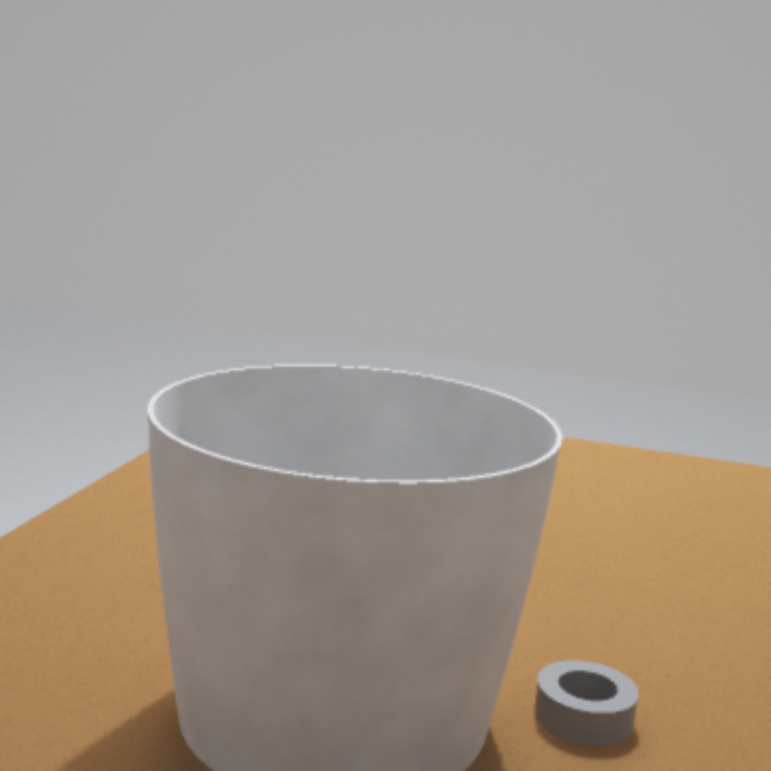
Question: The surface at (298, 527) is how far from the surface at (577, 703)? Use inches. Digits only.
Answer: 8.1

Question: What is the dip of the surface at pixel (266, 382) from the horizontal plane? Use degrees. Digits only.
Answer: 87

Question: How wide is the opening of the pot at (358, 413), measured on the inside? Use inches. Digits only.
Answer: 7.6

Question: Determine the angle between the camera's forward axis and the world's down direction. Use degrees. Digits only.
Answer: 76

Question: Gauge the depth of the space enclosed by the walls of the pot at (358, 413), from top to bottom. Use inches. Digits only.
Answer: 6.1

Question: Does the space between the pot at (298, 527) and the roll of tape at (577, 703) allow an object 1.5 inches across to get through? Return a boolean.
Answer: false

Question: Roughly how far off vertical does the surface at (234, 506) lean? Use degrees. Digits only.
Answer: 4

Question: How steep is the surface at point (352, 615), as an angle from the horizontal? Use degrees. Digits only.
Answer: 83

